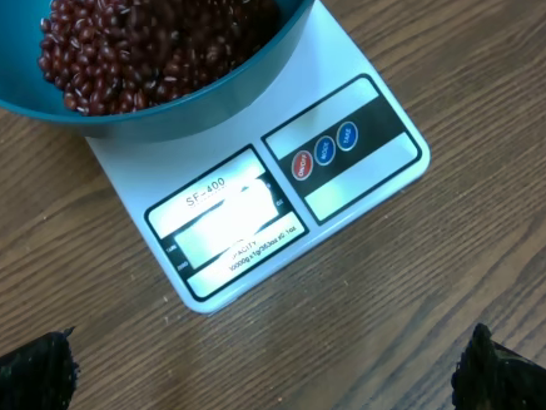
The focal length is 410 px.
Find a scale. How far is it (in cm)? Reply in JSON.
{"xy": [239, 193], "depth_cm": 21.2}
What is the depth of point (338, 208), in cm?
21.2
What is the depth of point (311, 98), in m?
0.218
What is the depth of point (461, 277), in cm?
21.5
